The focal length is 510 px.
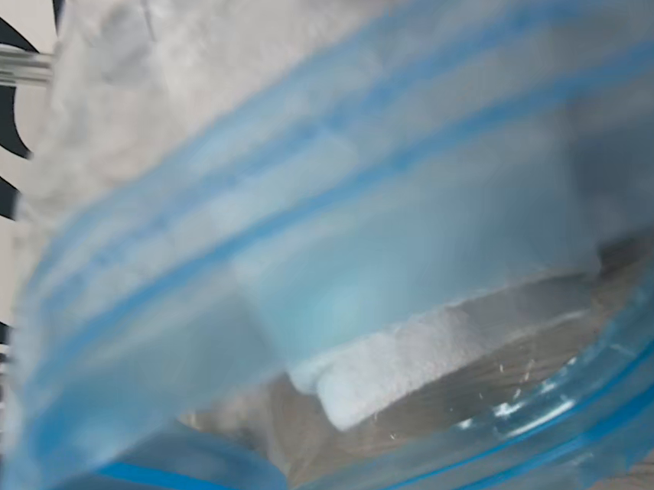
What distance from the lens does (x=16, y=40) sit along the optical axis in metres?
0.80

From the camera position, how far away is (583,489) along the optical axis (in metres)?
0.13

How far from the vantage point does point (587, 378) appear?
0.425ft

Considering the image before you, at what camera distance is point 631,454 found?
0.12 meters

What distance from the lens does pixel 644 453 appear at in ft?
0.38
